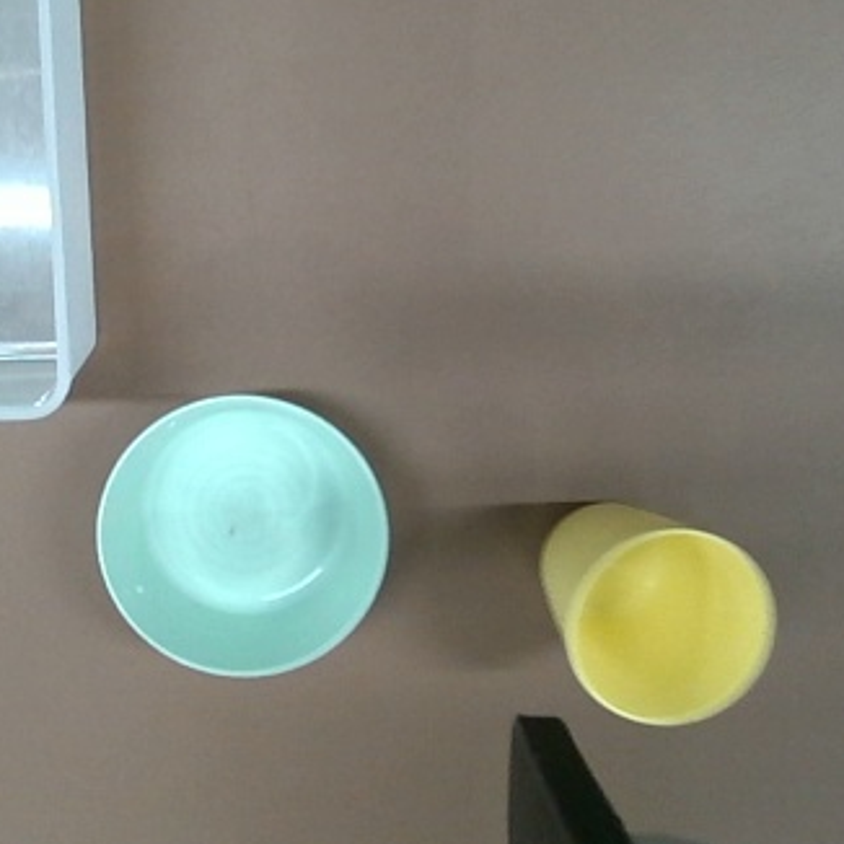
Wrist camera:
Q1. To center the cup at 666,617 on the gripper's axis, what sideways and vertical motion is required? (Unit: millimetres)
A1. 178 millimetres to the right / 57 millimetres down.

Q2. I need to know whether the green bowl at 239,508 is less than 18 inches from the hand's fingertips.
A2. Yes.

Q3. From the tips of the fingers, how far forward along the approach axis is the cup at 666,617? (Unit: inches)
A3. Approximately 10.5 inches.

